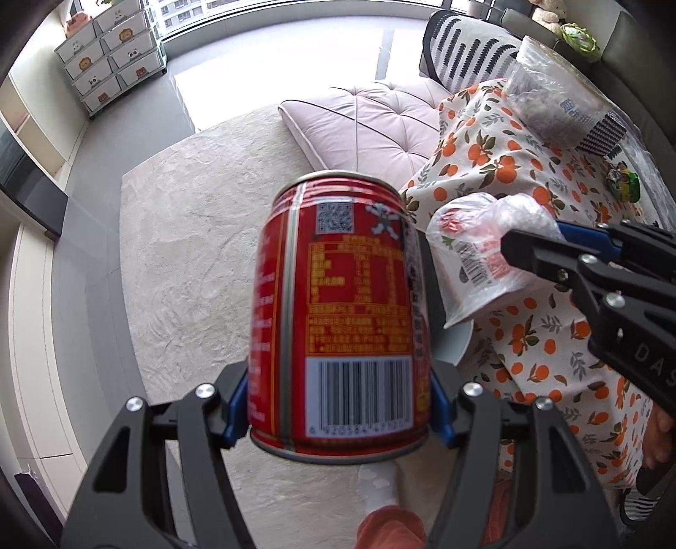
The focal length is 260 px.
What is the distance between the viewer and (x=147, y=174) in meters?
0.700

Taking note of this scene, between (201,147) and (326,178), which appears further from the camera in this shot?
(201,147)

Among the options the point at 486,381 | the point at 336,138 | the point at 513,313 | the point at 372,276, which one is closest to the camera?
the point at 372,276

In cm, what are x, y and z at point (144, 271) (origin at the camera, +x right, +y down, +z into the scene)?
(-55.5, -0.8, 58.4)

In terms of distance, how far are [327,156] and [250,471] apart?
785mm

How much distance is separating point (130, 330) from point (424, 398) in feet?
2.502

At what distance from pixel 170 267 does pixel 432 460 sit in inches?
32.26

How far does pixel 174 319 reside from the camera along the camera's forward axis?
549 millimetres

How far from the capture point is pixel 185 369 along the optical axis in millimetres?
511

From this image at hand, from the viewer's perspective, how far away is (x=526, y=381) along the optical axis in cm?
26.4

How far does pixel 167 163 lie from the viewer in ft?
2.353

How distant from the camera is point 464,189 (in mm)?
300

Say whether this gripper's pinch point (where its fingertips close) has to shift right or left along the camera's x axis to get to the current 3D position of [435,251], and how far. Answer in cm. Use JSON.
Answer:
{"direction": "right", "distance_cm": 5.5}

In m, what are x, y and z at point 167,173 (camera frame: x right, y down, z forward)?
(-0.595, -0.350, 0.701)

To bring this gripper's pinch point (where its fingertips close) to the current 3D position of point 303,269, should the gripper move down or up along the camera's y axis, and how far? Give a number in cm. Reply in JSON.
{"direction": "up", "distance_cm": 3.6}

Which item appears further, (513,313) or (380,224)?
(513,313)

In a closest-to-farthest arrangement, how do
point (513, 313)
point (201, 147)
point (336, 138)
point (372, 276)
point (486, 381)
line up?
1. point (372, 276)
2. point (513, 313)
3. point (486, 381)
4. point (336, 138)
5. point (201, 147)

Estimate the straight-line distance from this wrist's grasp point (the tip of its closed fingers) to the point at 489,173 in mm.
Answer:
283

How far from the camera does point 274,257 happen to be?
7.6 centimetres

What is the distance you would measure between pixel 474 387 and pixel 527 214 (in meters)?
0.090

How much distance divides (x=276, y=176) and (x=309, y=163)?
106mm

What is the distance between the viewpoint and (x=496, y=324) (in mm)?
352

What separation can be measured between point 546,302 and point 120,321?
947mm

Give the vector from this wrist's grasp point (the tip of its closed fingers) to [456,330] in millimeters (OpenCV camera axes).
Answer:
(162, 44, 200)

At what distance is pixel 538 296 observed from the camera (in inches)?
10.11

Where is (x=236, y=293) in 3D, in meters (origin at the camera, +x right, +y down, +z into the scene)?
(-0.246, 0.044, 0.581)

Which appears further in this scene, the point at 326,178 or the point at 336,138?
the point at 336,138
